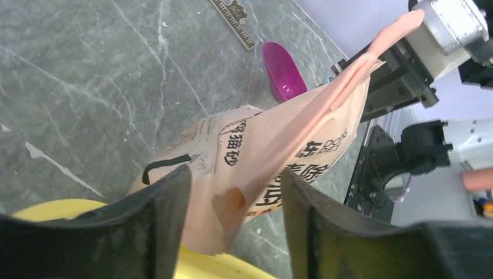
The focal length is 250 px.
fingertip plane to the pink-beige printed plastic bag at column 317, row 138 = 11mm
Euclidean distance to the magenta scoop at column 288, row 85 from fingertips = 353mm
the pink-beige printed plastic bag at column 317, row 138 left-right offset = 47mm to the right
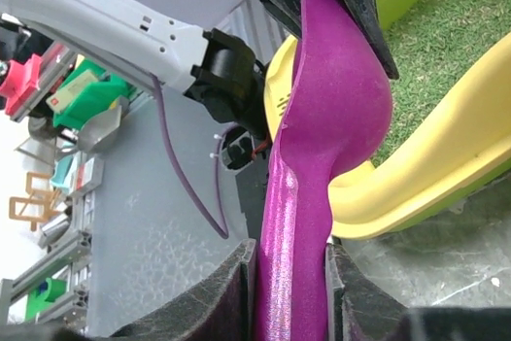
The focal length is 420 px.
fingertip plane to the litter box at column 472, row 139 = 150mm
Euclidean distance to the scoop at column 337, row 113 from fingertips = 51mm
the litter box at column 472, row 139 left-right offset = 122mm to the right
